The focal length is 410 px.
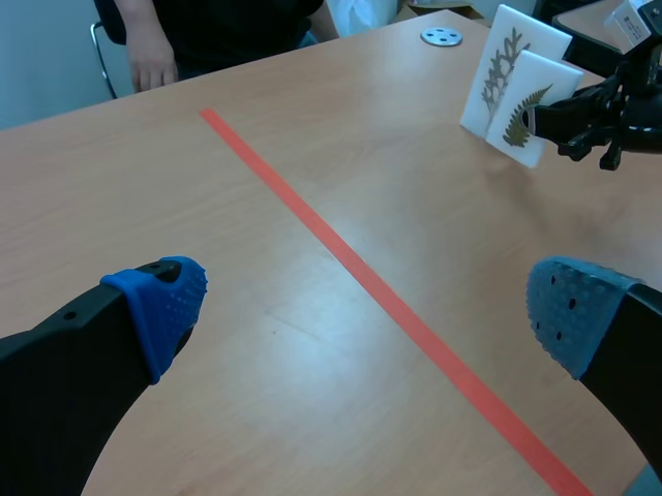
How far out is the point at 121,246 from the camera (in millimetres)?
394

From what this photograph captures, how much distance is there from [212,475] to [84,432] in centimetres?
23.1

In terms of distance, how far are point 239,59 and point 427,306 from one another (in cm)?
70.8

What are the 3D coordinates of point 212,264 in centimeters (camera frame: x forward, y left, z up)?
(38.5, 11.5, -0.7)

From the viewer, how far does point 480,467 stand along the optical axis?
0.921ft

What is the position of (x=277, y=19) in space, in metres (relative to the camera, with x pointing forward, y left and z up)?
(0.824, 0.116, 0.486)

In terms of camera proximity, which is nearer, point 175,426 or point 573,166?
point 175,426

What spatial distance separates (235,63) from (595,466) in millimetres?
869

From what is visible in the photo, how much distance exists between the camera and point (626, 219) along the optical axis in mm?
450

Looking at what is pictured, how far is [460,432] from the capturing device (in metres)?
0.296

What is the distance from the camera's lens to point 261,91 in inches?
23.13

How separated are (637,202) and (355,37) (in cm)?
52.0

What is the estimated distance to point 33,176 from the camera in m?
0.453

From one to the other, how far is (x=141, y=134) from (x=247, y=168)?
0.508 ft

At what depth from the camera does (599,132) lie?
1.161 ft

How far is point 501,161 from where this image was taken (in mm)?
508

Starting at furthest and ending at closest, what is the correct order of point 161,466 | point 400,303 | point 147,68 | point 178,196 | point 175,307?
point 147,68 → point 178,196 → point 400,303 → point 161,466 → point 175,307

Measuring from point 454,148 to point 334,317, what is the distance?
0.298 meters

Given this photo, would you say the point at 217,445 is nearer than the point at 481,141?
Yes

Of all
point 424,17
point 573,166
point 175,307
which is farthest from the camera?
point 424,17

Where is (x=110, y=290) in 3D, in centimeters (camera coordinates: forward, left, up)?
(8.5, 4.7, -0.7)

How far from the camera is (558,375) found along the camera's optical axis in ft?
1.073

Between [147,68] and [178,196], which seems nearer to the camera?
[178,196]
